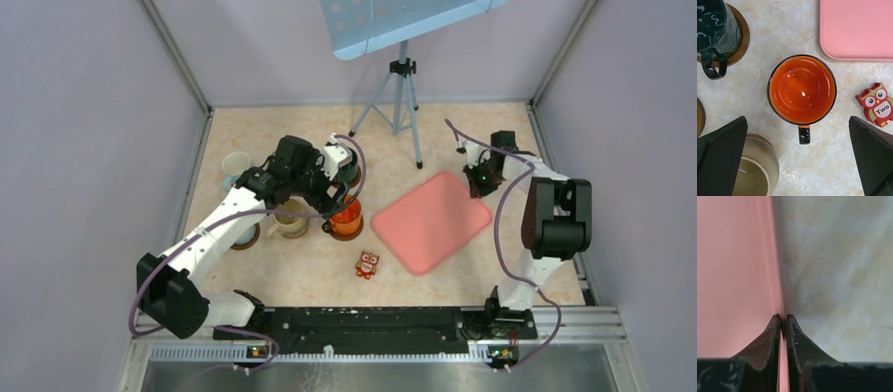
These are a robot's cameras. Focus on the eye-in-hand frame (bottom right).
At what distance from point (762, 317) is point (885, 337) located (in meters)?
0.097

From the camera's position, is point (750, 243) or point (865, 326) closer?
point (750, 243)

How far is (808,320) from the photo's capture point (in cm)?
15.7

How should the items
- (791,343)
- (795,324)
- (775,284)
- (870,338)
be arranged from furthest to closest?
1. (870,338)
2. (775,284)
3. (795,324)
4. (791,343)

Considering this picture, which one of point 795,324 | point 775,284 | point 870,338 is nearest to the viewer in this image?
point 795,324

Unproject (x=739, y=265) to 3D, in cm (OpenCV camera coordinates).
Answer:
(-3.7, -1.9, 13.5)

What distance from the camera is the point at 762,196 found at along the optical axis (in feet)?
0.391

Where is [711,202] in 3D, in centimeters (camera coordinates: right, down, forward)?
(-4.9, -5.4, 11.9)

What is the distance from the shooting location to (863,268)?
0.459ft

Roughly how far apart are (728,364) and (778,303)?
0.377 feet

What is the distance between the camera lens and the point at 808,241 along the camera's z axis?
0.432 ft

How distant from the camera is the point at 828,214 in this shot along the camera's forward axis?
0.125 metres

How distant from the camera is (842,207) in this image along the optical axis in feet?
0.404

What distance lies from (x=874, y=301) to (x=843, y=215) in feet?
0.212

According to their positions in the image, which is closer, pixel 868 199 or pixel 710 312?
pixel 868 199

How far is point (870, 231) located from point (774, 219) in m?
0.060

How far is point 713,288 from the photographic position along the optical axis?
14.1 cm

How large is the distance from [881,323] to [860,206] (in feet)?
0.286

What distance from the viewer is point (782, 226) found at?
12.7 cm

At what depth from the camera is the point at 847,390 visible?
3.2cm

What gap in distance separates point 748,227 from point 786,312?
0.214 ft

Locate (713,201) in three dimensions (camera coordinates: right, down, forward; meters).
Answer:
(-0.048, -0.055, 0.119)
